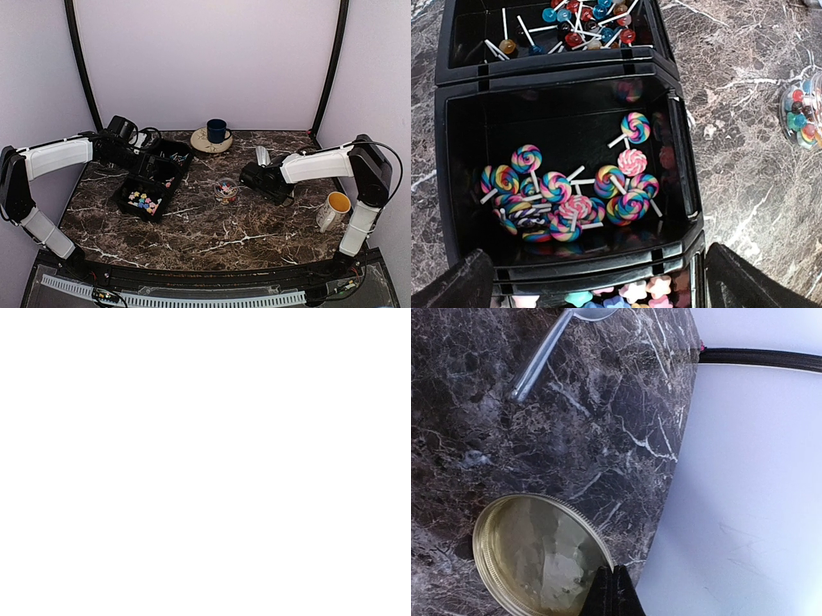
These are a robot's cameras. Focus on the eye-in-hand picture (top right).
Looking down from my wrist, is the black three-part tray at x=556, y=75 off to my left?
1: No
2: Yes
=> 2
If the end effector travels 20 centimetres straight along where it's pointed, does it stop short of the black three-part tray at x=556, y=75?
1: No
2: Yes
=> 1
